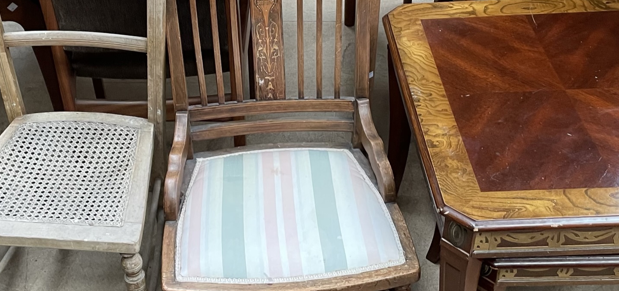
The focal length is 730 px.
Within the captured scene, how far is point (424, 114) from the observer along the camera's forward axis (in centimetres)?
155

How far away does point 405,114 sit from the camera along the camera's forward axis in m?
2.10

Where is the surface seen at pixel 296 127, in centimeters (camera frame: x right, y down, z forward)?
(-3, -5, 186)

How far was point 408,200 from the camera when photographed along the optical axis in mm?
2441

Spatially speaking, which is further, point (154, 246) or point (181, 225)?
point (154, 246)

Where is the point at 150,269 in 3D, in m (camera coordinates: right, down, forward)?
(-0.44, 0.34, 2.00)

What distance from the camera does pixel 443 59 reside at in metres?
1.73

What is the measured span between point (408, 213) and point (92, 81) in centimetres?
130

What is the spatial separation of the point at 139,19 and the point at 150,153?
1.25 ft

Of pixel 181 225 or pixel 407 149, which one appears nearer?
pixel 181 225

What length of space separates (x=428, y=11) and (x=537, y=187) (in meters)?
0.69

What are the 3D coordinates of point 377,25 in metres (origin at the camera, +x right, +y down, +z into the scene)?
(0.16, -0.28, 1.74)

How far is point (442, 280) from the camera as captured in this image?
149 centimetres

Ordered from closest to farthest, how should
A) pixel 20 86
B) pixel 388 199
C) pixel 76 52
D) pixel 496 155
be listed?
pixel 496 155, pixel 388 199, pixel 76 52, pixel 20 86

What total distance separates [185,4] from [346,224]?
2.45 ft

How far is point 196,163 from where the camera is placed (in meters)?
1.83

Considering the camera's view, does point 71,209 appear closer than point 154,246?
Yes

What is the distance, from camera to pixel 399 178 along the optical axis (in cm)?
232

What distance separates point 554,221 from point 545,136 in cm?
25

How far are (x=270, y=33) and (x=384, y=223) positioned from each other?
53cm

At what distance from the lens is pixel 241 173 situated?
1.79 meters

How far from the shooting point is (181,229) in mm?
1632

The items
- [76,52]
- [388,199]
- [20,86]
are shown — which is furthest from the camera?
[20,86]
